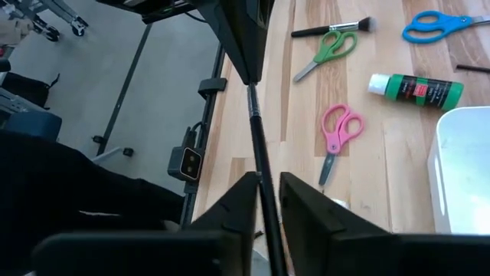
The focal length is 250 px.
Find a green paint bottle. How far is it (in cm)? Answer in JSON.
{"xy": [429, 92], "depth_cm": 29.8}
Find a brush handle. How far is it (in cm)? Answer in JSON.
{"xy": [318, 31], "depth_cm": 43.4}
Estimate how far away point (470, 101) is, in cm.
30.5
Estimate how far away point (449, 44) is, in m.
0.344
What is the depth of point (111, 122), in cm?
193.9
